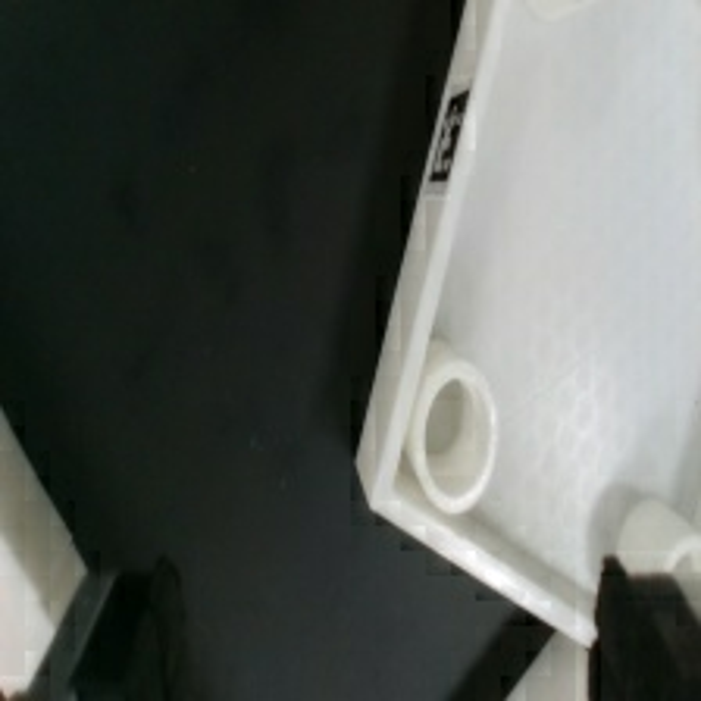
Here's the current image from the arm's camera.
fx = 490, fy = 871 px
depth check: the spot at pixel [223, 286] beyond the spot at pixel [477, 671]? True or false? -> False.
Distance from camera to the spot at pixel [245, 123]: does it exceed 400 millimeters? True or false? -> False.
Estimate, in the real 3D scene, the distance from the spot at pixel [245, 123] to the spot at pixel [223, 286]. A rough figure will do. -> That's roughly 36 millimeters.
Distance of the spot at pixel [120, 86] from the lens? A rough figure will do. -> Approximately 177 millimeters.
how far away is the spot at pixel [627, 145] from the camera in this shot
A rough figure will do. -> It's 216 millimeters away.
